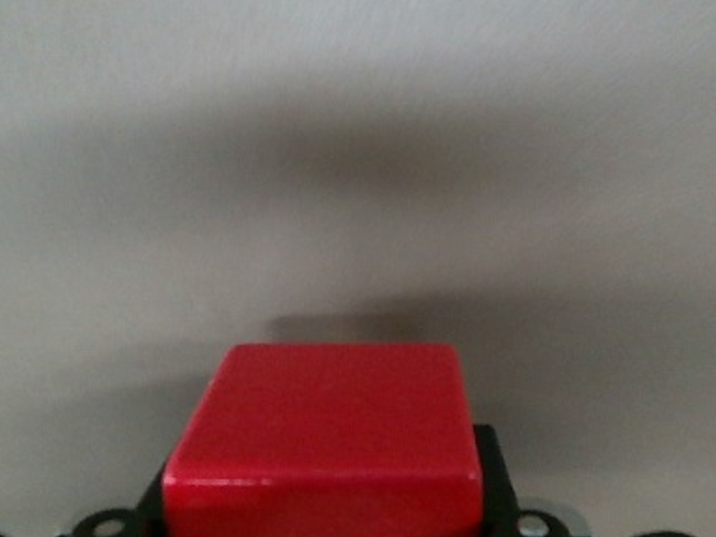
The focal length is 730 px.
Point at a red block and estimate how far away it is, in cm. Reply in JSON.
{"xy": [323, 478], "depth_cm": 10.6}
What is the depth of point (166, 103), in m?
0.168
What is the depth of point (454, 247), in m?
0.175
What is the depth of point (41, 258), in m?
0.177
